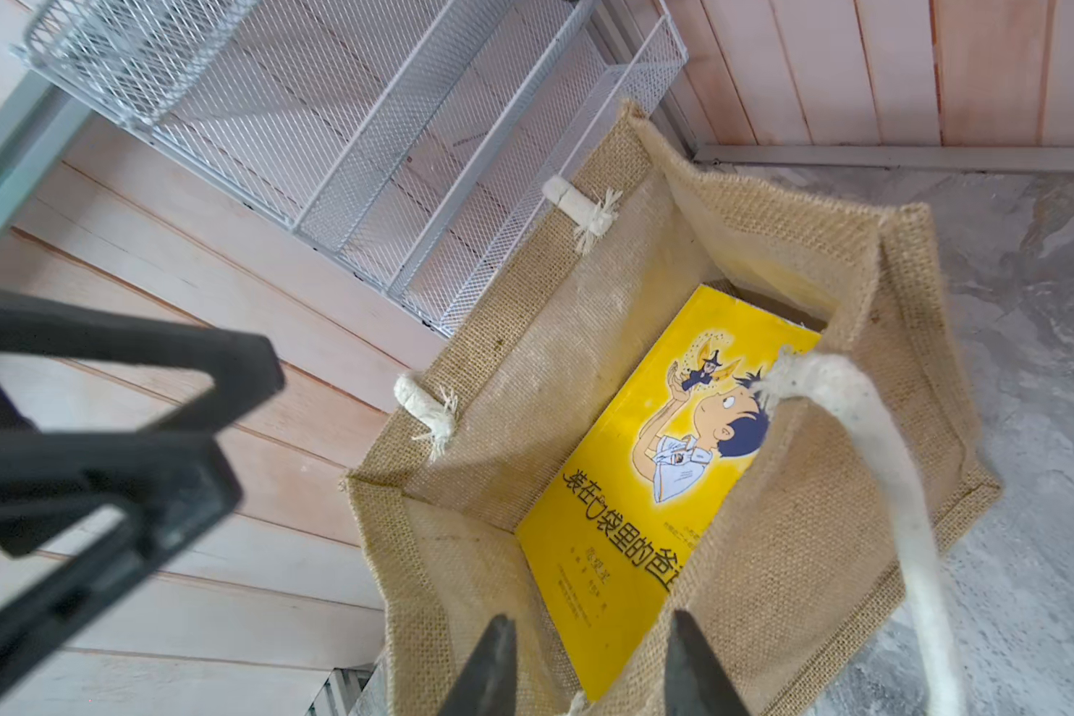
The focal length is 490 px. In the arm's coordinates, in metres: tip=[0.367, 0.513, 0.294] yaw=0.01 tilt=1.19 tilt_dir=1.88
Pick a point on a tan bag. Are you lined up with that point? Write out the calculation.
Tan bag: pixel (788, 585)
Where the gripper would land if lowered vertically: (884, 713)
Offset right in the picture ≈ 0.000 m
Offset up in the picture ≈ 0.037 m
Picture right, in the arm's axes = (cos(yaw), sin(yaw)) = (cos(0.01), sin(0.01)) = (1.000, 0.010)
Picture up, in the arm's axes = (-sin(yaw), cos(yaw)) = (-0.010, 1.000)
Move = offset right × picture right + offset up × picture up = 0.000 × (1.000, 0.010) + 0.037 × (-0.010, 1.000) = (0.000, 0.037) m
Target = tip + move = (0.367, 0.513) + (0.000, 0.037) = (0.367, 0.550) m
Length of the move = √(0.000² + 0.037²) = 0.037 m
Lined up (within 0.02 m)? 0.037 ≥ 0.02, so no
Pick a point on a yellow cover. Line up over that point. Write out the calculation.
Yellow cover: pixel (614, 525)
Where the gripper would land if lowered vertically: (884, 713)
Offset right in the picture ≈ -0.097 m
Offset up in the picture ≈ 0.084 m
Picture right, in the arm's axes = (cos(yaw), sin(yaw)) = (cos(0.01), sin(0.01)) = (1.000, 0.010)
Picture up, in the arm's axes = (-sin(yaw), cos(yaw)) = (-0.010, 1.000)
Move = offset right × picture right + offset up × picture up = -0.097 × (1.000, 0.010) + 0.084 × (-0.010, 1.000) = (-0.098, 0.083) m
Target = tip + move = (0.367, 0.513) + (-0.098, 0.083) = (0.269, 0.596) m
Length of the move = √((-0.098)² + 0.083²) = 0.128 m
Already lined up (within 0.02 m)? 0.128 ≥ 0.02, so no
